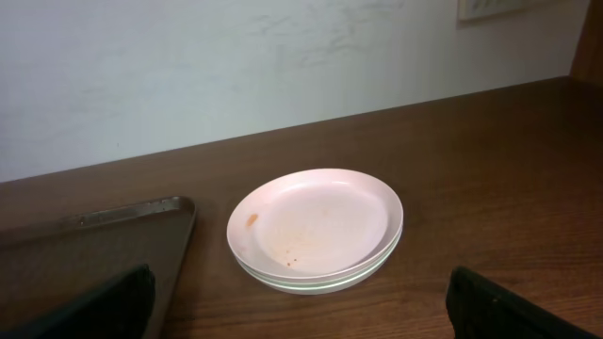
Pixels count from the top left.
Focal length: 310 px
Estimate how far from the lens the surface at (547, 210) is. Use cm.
31.5
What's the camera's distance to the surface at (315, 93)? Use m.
0.584
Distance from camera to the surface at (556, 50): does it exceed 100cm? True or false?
False.
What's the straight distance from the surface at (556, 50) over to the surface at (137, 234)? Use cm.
77.9
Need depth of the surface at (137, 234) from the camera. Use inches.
15.7
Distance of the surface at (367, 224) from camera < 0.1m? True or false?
False.
